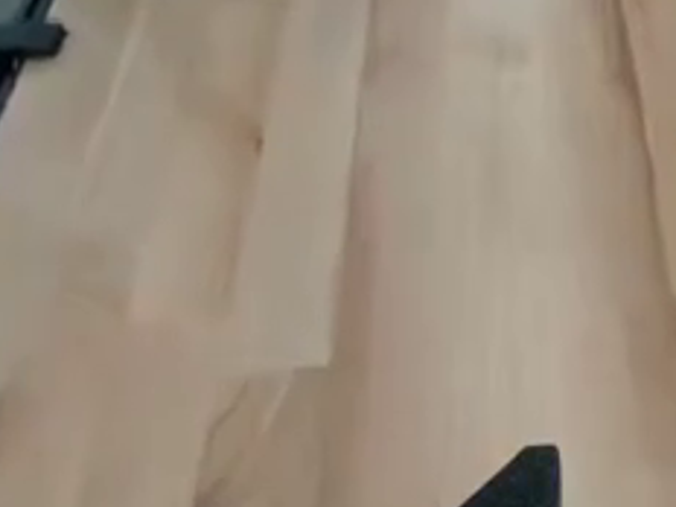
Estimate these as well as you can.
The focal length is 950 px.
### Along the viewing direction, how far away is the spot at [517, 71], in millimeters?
470 millimeters

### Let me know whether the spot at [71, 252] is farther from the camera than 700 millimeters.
Nope

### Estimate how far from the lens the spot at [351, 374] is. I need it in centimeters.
37.6 centimeters

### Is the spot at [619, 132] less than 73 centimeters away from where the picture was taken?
Yep

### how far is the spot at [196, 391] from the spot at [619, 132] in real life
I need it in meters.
0.215 meters

